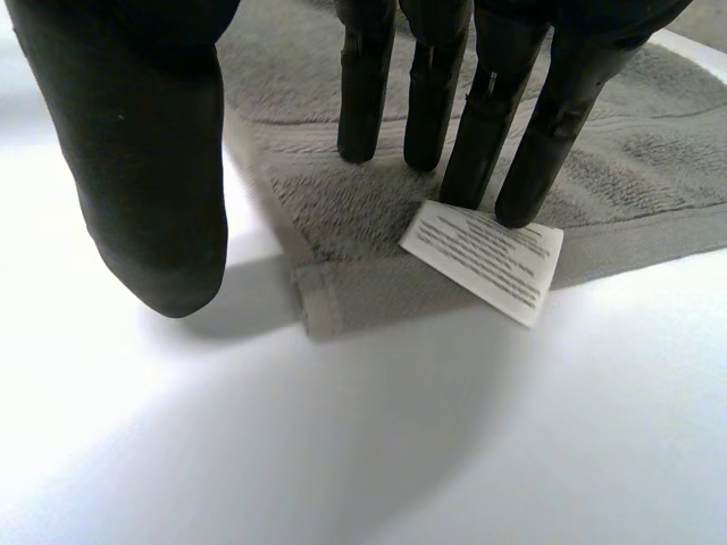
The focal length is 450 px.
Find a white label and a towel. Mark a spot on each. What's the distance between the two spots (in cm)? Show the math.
White label: pixel (483, 259), depth ≈ 14.9 cm
Towel: pixel (636, 170), depth ≈ 20.8 cm
Difference across the image ≈ 9.9 cm
Depth difference = 20.8 - 14.9 = 5.9 cm
Total distance = √(difference across the image² + depth difference²) = √(9.9² + 5.9²) = 11.5 cm
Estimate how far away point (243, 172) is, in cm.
15.6
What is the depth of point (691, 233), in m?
0.184
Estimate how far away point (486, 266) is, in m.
0.147
